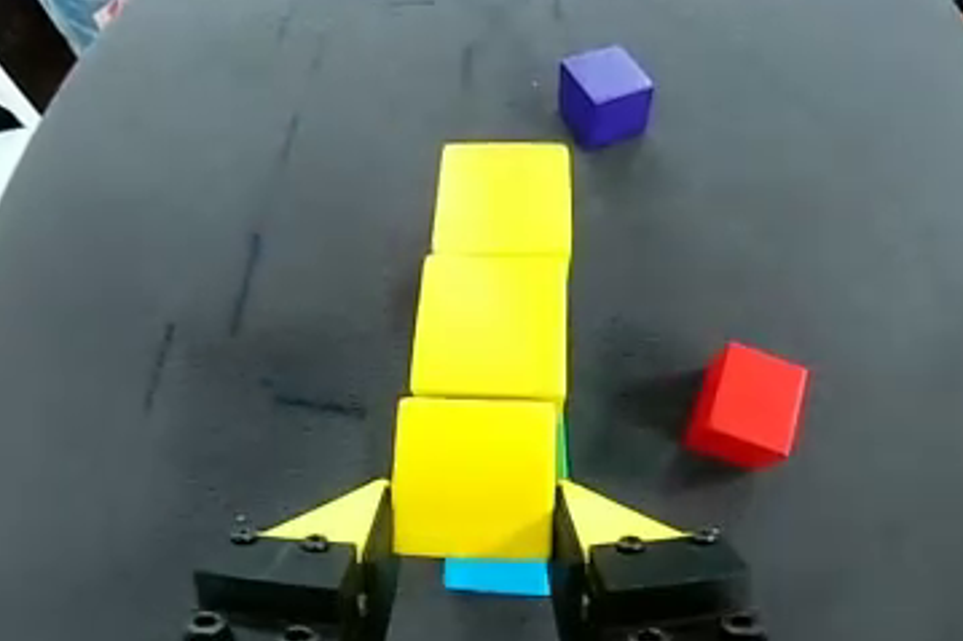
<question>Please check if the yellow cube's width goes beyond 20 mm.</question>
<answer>Yep.</answer>
